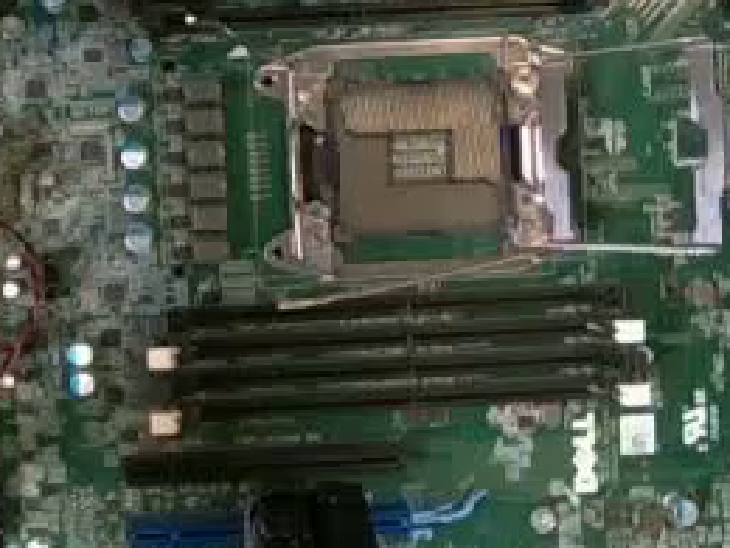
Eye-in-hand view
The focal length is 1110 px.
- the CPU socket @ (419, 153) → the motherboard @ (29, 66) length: 12.9 centimeters
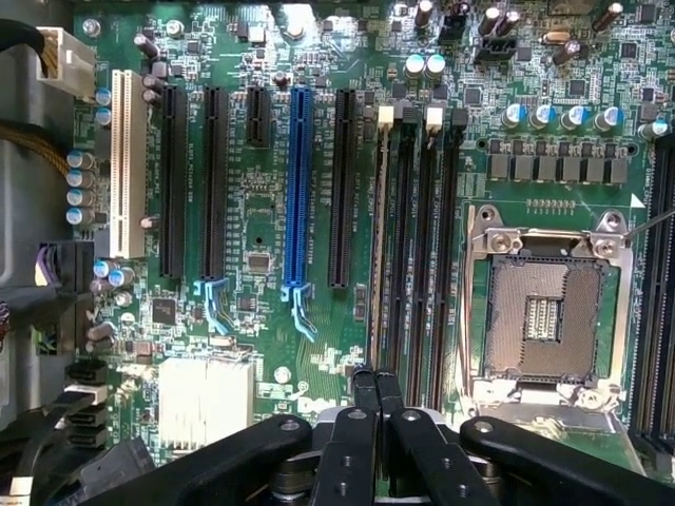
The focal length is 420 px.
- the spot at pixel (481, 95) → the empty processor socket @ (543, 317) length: 10.6 centimeters
